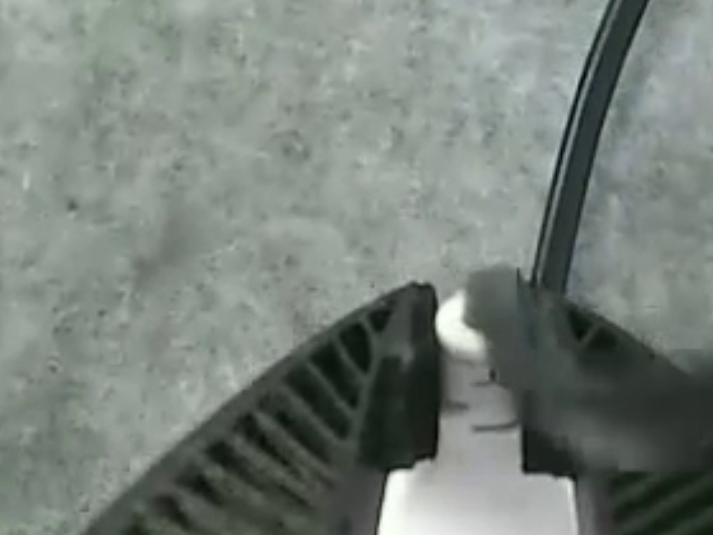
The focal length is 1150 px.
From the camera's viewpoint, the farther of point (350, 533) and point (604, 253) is point (604, 253).
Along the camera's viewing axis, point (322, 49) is 183 mm out.
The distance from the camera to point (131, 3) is 191 mm.
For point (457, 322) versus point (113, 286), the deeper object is point (113, 286).
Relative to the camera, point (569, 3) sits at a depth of 172 mm.
